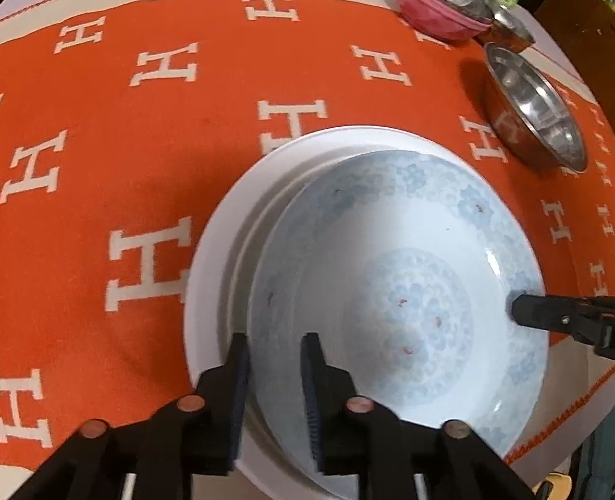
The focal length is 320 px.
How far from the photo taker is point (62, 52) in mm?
169

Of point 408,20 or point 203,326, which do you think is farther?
point 408,20

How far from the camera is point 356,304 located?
0.490ft

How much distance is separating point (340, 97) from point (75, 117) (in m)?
0.182

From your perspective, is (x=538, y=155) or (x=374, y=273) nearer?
(x=374, y=273)

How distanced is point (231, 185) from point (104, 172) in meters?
0.075

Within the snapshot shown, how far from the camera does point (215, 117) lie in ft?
0.587

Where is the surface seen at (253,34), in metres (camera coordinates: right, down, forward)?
(-0.038, -0.173, 0.212)

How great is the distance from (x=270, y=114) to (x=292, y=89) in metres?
0.030

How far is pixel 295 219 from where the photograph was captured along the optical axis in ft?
0.444

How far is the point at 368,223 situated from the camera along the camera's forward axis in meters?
0.158

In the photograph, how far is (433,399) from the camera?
0.481 feet

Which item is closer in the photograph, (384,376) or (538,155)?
(384,376)

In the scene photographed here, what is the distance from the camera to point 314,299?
141 millimetres

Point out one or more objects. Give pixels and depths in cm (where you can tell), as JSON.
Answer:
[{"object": "orange desk cloth", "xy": [76, 222], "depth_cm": 14.0}, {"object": "pink bowl", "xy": [435, 9]}, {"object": "blue-patterned plate", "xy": [404, 295], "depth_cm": 15.8}, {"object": "larger white plate", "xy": [217, 243], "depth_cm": 14.0}]

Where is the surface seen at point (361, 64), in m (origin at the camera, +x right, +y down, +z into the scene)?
(0.048, -0.150, 0.228)

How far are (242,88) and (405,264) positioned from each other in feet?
0.491

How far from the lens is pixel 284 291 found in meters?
0.132
